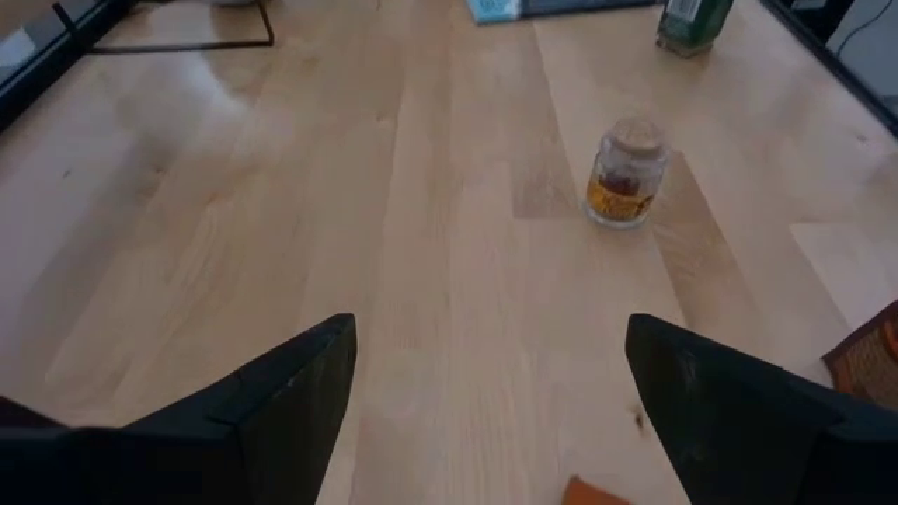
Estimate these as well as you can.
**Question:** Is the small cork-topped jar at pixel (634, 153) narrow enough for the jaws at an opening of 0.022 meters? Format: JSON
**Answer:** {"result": false}

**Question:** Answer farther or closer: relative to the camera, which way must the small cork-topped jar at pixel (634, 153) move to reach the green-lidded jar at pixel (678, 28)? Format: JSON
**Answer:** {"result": "farther"}

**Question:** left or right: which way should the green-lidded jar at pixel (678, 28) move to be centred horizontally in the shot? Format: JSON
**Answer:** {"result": "left"}

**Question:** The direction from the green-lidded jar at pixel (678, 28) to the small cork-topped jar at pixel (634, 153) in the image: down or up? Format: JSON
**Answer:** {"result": "down"}

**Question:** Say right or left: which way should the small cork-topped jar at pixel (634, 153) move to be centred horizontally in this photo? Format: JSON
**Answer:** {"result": "left"}

